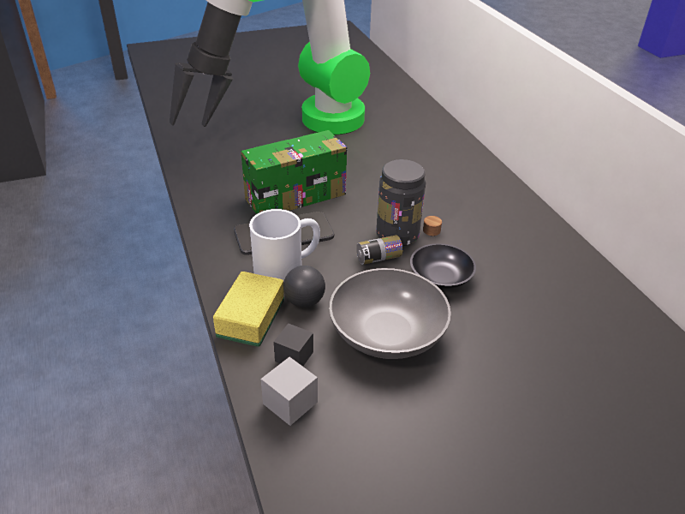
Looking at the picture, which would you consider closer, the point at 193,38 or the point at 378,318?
the point at 378,318

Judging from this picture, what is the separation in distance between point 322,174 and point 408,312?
0.977 ft

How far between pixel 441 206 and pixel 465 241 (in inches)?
3.79

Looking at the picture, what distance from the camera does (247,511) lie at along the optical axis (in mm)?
1410

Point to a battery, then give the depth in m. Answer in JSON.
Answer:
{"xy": [379, 249], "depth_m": 0.929}

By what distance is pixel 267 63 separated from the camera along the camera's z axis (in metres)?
1.51

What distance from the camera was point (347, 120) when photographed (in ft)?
4.04

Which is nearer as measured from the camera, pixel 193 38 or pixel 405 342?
pixel 405 342

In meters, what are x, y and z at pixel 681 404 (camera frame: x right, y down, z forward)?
(0.401, 0.175, 0.757)

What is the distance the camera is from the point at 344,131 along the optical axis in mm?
1246

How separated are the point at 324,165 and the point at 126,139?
1.90m

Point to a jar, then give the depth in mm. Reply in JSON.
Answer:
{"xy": [401, 200], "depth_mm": 922}

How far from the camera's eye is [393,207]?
932mm

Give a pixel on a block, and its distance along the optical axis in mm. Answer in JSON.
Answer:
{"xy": [294, 344], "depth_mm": 770}

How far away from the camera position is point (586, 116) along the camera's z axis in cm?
104.3

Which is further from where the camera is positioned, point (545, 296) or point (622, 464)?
point (545, 296)

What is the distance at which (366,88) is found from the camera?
4.653 ft

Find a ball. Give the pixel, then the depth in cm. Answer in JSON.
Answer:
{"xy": [304, 286], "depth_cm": 83.4}

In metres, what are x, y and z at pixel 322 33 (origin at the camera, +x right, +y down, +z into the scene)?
(-0.036, -0.397, 1.139)

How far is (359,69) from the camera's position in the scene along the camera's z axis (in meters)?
1.20

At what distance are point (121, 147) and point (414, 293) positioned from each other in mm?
2082
